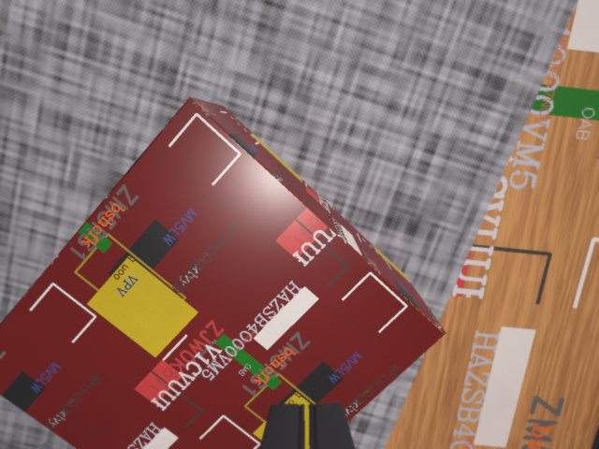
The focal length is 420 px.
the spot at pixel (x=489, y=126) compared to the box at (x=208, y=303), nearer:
the box at (x=208, y=303)
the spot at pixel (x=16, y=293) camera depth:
265 millimetres
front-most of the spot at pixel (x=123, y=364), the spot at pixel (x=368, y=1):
the spot at pixel (x=123, y=364)
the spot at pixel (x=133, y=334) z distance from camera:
187 millimetres
